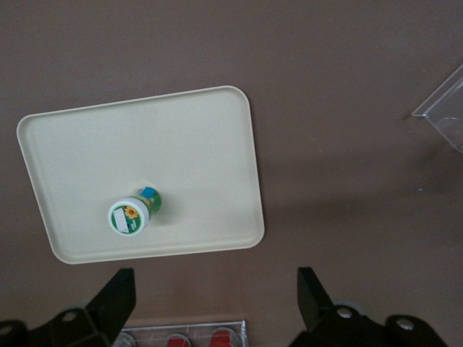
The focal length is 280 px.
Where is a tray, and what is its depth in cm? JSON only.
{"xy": [184, 144], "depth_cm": 45.0}
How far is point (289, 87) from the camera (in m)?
0.42
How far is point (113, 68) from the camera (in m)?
0.43
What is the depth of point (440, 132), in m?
0.42
